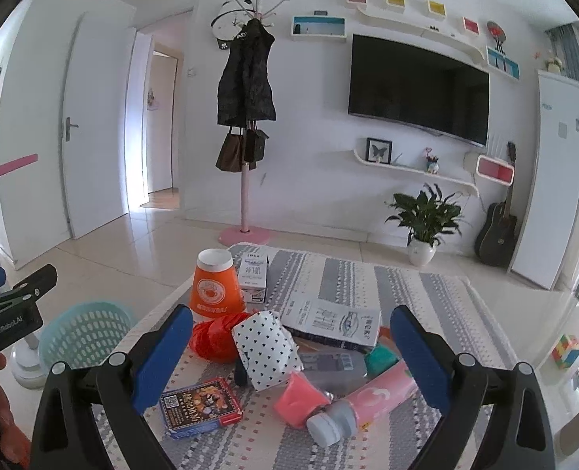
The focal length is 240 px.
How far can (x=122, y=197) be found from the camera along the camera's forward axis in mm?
2067

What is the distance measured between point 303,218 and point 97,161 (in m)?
1.926

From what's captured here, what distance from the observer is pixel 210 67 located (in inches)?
60.09

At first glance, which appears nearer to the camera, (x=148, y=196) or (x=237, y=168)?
(x=237, y=168)

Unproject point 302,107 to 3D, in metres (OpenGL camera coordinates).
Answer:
(0.089, 0.900, -1.551)

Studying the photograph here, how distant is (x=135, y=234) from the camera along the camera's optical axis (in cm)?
167.8

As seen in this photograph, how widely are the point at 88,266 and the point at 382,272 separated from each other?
1.632 metres

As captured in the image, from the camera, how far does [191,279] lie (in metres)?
0.497

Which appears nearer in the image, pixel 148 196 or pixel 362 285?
pixel 362 285

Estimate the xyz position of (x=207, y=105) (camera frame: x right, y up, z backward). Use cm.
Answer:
(-65.0, 102.0, -165.0)

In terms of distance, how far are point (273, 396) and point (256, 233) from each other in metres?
1.530

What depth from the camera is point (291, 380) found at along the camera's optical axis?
229 millimetres

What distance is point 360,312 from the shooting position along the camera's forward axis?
0.315 meters

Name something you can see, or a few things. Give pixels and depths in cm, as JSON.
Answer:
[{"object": "coat rack", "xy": [245, 196], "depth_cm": 160.6}, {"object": "small carton", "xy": [254, 276], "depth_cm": 44.7}, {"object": "red bag", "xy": [216, 339], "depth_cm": 27.2}, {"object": "potted plant", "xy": [425, 223], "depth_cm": 131.7}, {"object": "polka-dot wrapper", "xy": [267, 347], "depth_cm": 25.4}, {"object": "guitar", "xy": [498, 231], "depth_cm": 140.6}]

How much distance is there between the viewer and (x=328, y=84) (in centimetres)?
145.1

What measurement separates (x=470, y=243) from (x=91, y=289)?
103.82 inches

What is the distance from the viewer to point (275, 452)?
18.3 cm

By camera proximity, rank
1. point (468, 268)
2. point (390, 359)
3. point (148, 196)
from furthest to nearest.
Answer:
point (148, 196), point (468, 268), point (390, 359)
